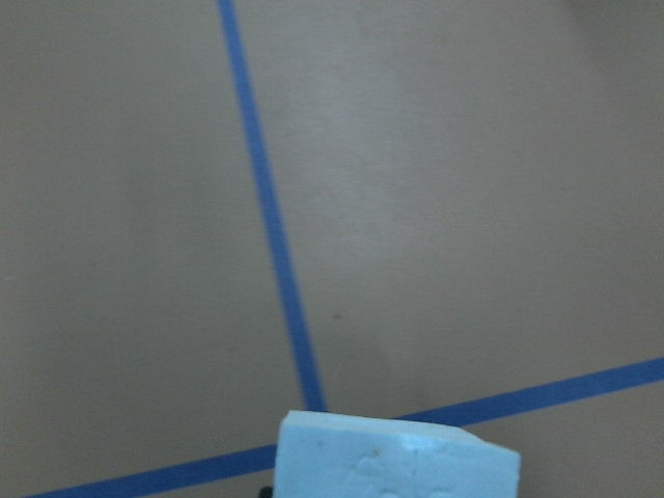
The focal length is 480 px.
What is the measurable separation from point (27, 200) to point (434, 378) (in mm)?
235

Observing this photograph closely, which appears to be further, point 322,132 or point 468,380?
point 322,132

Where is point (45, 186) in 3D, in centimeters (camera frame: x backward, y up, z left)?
(-26.4, 3.4, 15.9)

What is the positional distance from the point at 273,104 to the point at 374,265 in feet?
0.370

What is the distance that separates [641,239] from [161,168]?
0.851 feet

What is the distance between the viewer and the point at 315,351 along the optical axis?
23.2 centimetres

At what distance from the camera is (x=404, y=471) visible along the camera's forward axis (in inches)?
4.60

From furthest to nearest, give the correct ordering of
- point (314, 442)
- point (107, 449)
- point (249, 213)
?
point (249, 213), point (107, 449), point (314, 442)

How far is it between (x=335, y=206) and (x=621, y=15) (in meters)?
0.220

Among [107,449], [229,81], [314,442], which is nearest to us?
[314,442]

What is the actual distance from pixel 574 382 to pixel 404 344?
0.267ft

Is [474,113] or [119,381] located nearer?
[119,381]

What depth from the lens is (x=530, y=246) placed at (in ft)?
0.813

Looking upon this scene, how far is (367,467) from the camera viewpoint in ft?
0.385

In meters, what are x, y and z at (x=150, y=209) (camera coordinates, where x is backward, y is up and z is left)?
(-0.258, 0.021, 0.098)

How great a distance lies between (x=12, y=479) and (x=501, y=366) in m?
0.232

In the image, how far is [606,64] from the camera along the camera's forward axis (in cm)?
28.4

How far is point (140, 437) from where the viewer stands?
0.725ft

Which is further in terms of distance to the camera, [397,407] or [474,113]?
[474,113]

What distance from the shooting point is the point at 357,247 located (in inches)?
9.81

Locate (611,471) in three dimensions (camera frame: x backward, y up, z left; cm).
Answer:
(-21.3, -10.0, -12.5)

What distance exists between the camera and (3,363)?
0.233 metres

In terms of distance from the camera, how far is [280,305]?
0.240m
